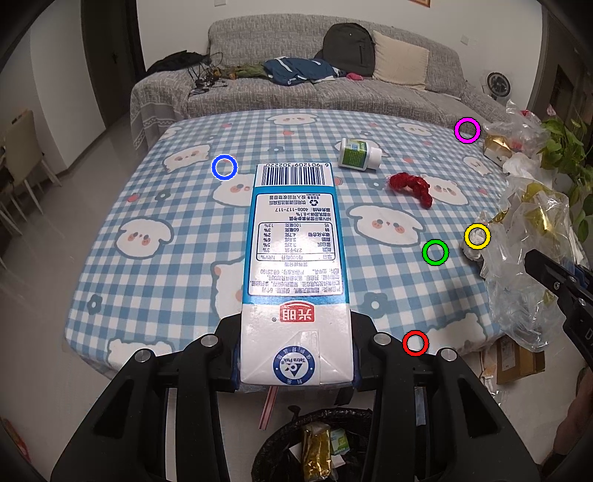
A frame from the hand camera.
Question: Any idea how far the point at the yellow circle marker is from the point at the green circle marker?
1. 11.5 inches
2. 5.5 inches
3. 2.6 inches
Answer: 3. 2.6 inches

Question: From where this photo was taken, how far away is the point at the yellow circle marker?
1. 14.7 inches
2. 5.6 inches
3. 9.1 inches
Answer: 3. 9.1 inches

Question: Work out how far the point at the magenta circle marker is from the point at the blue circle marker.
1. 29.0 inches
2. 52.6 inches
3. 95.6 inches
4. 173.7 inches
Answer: 2. 52.6 inches

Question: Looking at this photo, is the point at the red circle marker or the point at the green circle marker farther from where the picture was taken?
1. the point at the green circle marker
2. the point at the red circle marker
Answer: 1. the point at the green circle marker

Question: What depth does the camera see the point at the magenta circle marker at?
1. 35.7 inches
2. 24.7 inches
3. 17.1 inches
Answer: 1. 35.7 inches

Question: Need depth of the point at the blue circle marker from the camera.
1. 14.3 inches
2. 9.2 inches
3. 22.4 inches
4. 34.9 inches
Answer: 1. 14.3 inches

